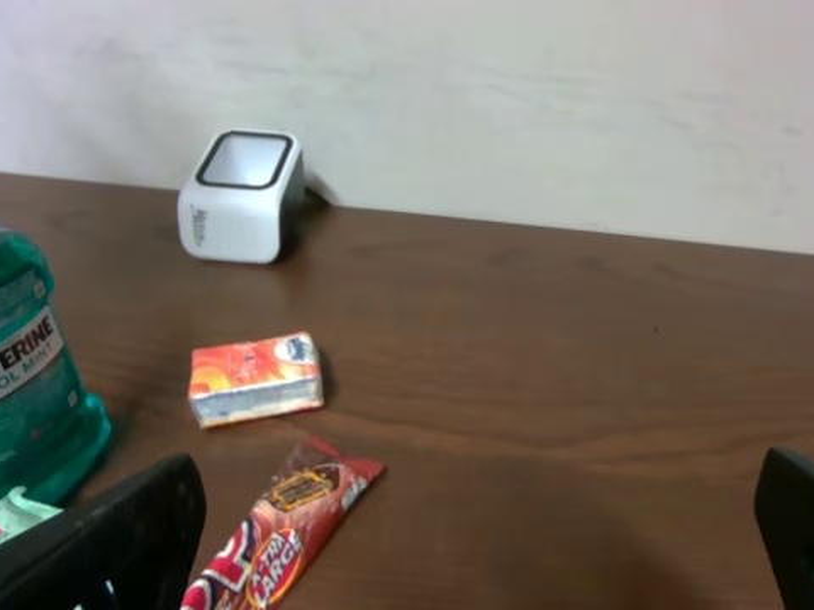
**Fingertips: closer than 30 cm to the green mouthwash bottle located at (2, 388)?**
Yep.

**what in-plane offset gets the end effector aligned with the red candy bar located at (278, 519) in the wrist cam view**
The lateral and vertical move bringing the gripper in line with the red candy bar located at (278, 519) is 8.6 cm to the left and 11.9 cm down.

**How far is the small orange box located at (255, 378) from the end effector fingertips?**
Measured at the fingertips, my distance to the small orange box located at (255, 378) is 25.7 cm.

**What is the forward (approach-axis) distance from the jaw tips to the red candy bar located at (278, 519)?**
In the gripper's forward direction, the gap from the tips to the red candy bar located at (278, 519) measures 11.0 cm.

